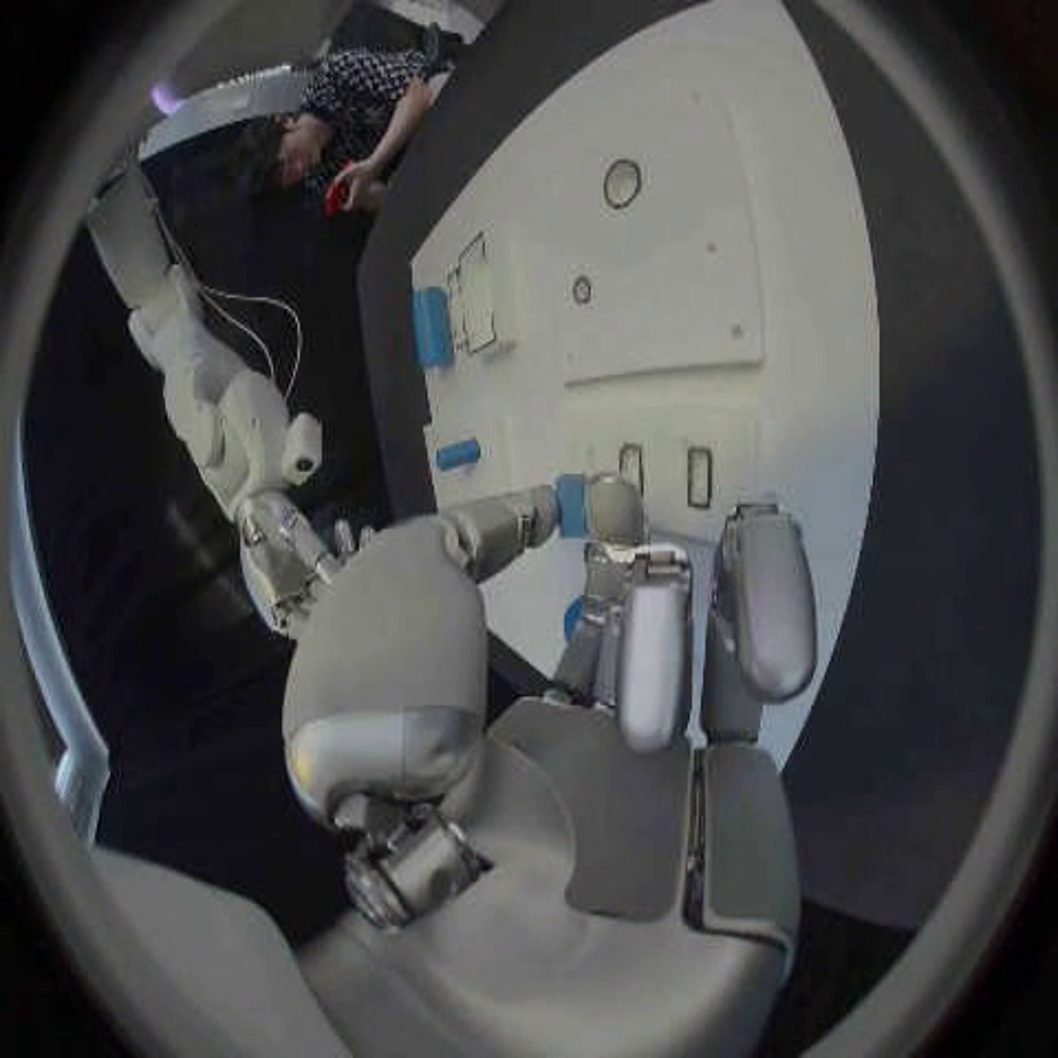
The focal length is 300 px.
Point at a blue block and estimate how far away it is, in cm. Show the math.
Location: (430, 307)
Opposite edges: (427, 290), (436, 367)
Size in pixels = √((436 − 427)² + (367 − 290)²) = 78 px
Actual size ≈ 6.1 cm
Depth = focal length × actual size ÷ size in pixels = 300 × 6.1 ÷ 78 = 23.5 cm
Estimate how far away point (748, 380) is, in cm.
10.3
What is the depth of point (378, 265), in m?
0.379
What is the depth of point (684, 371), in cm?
12.4
